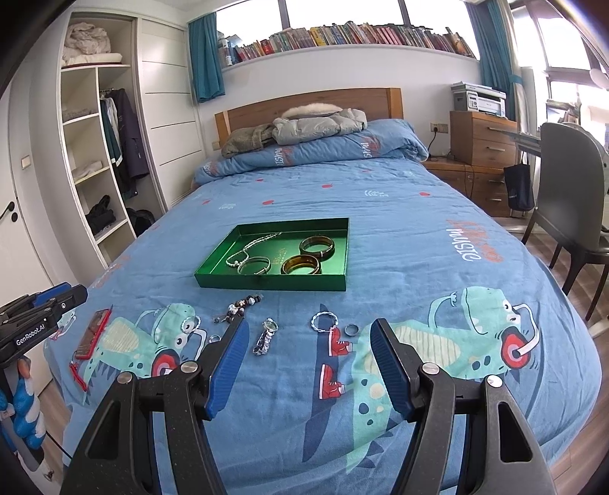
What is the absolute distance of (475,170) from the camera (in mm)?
1336

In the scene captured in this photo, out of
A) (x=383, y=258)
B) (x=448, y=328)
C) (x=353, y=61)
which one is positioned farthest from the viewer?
(x=353, y=61)

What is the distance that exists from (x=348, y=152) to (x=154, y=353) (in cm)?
138.6

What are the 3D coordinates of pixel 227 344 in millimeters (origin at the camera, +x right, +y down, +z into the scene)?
(-35, 36, 91)

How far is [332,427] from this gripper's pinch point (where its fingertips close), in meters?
0.167

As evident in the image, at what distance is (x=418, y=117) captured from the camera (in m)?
1.539

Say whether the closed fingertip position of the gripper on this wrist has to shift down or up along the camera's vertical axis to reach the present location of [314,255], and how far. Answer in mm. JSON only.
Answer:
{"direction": "up", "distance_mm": 45}

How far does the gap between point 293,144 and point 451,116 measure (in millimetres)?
1401

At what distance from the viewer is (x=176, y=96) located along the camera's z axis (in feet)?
4.500

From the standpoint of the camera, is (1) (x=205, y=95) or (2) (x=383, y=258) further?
(1) (x=205, y=95)

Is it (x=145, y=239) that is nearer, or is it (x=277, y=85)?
(x=145, y=239)

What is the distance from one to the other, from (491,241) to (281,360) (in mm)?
528

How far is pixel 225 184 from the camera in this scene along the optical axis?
1.273 meters

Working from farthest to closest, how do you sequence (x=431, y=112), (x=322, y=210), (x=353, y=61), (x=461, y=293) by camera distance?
(x=431, y=112)
(x=353, y=61)
(x=322, y=210)
(x=461, y=293)

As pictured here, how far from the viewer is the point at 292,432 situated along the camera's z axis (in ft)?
0.670

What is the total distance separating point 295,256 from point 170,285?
30.2cm

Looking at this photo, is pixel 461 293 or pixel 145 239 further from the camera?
pixel 145 239

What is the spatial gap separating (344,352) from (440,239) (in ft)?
1.170

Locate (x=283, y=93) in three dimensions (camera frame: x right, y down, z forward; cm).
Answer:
(-21.9, -136.0, 156.7)

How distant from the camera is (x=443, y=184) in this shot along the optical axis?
85.5cm

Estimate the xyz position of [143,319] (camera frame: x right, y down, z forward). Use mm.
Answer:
(-349, 124, 389)

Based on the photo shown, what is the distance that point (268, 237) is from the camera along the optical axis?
582 millimetres

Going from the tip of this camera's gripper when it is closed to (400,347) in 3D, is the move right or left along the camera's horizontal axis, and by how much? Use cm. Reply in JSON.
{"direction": "right", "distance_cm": 3.7}

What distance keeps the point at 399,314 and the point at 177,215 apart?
100.1 centimetres

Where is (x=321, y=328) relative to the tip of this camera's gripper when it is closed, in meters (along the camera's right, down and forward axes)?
(0.015, 0.063, 0.200)

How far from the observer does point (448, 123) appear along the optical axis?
1.518 m

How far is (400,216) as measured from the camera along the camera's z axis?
0.605 metres
